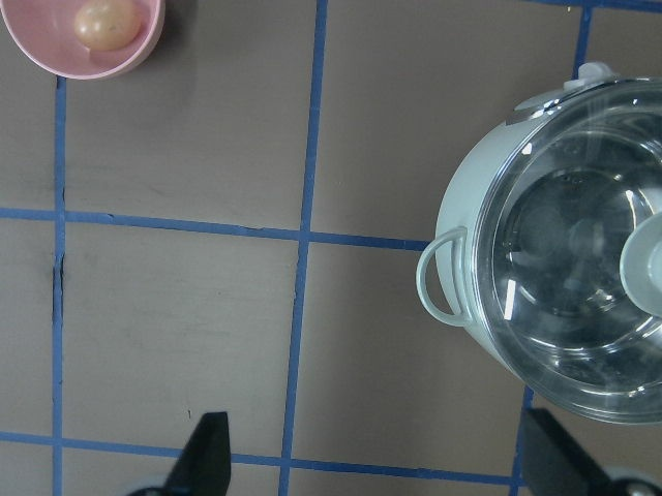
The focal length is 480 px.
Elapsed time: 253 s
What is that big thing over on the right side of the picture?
It's a white pot with a see-through lid.
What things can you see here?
I can see a white pot with a clear lid, a pink bowl with an egg-like object in it, a surface with a blue grid, and dark gripper fingers.
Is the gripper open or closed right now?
It's open.
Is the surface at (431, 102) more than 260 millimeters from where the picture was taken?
yes
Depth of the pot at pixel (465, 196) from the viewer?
365 millimeters
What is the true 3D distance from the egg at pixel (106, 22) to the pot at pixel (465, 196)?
340 millimeters
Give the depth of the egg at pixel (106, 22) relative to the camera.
414 millimeters
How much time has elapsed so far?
So far, 253 seconds have elapsed.
